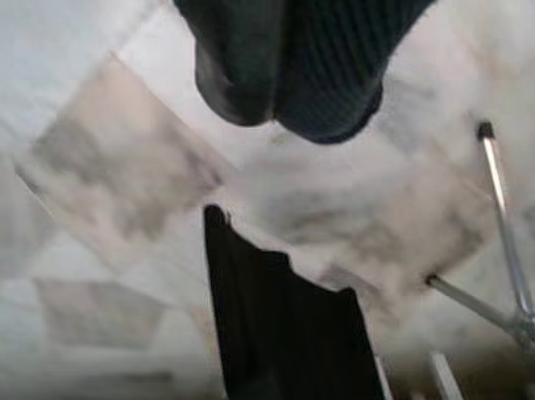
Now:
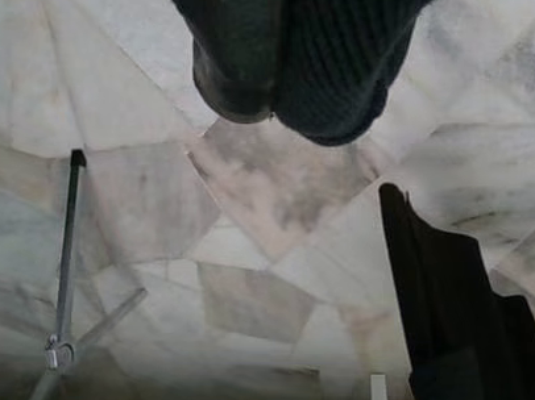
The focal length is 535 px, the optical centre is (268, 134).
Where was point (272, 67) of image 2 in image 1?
on the gripper
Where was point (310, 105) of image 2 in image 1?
on the gripper
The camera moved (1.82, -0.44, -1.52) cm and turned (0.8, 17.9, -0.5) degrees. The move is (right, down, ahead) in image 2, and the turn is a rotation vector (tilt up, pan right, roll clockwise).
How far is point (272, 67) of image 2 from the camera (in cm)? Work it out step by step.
Match in image 1: it moves with the camera, so can't triangulate
Estimated depth ≈ 6.5 cm
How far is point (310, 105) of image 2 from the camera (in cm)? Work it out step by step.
Match in image 1: it moves with the camera, so can't triangulate
Estimated depth ≈ 6.8 cm
